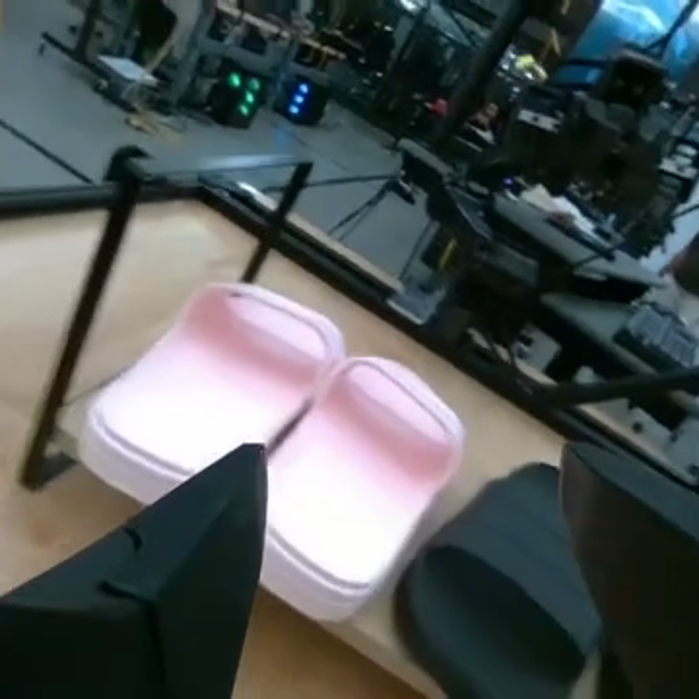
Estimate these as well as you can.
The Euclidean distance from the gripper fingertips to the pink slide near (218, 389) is 9.8 in.
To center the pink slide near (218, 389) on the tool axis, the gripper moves 3.4 in left and 3.1 in down.
